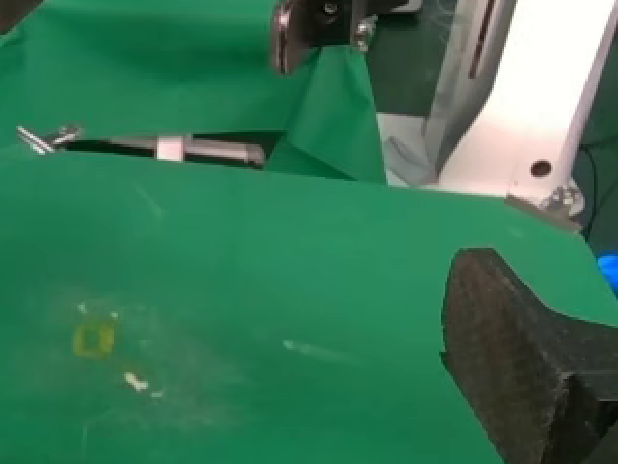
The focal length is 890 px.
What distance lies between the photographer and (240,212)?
0.841 metres

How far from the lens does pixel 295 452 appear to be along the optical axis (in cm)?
61.2

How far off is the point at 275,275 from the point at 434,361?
0.146 m

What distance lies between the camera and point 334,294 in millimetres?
764

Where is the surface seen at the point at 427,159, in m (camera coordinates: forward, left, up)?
(2.223, -0.269, 0.172)

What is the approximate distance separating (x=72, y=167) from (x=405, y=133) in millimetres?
1675

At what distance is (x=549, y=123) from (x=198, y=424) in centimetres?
150.6

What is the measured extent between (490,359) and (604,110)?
323.6cm

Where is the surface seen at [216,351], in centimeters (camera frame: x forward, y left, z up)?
(67.8, 7.1, -9.1)

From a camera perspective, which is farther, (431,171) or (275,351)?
(431,171)

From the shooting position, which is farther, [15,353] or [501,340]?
[15,353]

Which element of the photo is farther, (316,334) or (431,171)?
(431,171)

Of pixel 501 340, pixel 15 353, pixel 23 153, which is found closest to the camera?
pixel 501 340

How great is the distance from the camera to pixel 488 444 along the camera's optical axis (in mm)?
656

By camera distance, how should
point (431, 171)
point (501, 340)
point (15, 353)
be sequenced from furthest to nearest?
1. point (431, 171)
2. point (15, 353)
3. point (501, 340)

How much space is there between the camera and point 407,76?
10.277 feet

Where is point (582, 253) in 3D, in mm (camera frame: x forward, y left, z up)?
(882, -240, -19)

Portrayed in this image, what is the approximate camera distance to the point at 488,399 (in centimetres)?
15.3

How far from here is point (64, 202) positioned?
0.799m

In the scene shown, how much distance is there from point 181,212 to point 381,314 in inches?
8.07

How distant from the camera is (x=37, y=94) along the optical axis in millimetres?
1342

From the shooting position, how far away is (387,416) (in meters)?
0.657

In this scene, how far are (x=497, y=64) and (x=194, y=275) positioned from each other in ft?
4.422
